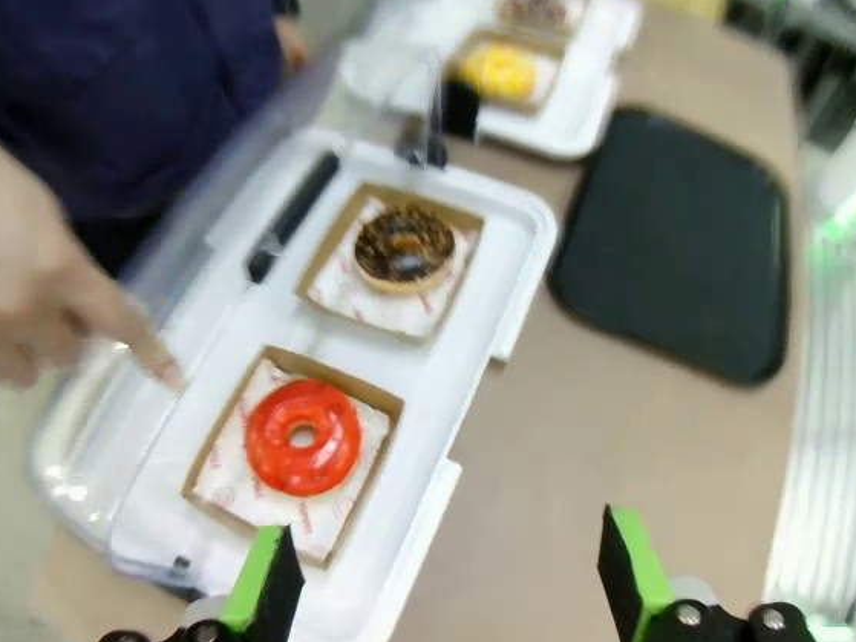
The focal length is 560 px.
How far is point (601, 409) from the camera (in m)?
0.46
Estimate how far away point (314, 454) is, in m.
0.40
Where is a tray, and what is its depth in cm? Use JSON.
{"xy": [118, 442], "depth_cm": 27.6}
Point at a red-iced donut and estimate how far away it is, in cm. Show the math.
Pixel: (311, 406)
Endpoints: (262, 480), (345, 396)
Size in the image = sqrt((345 - 262)^2 + (480 - 396)^2) = 118 px
True size ≈ 9.0 cm
Depth = focal length * true size / size in the image = 560 * 9.0 / 118 = 42.7 cm
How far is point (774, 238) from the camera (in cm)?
54.4
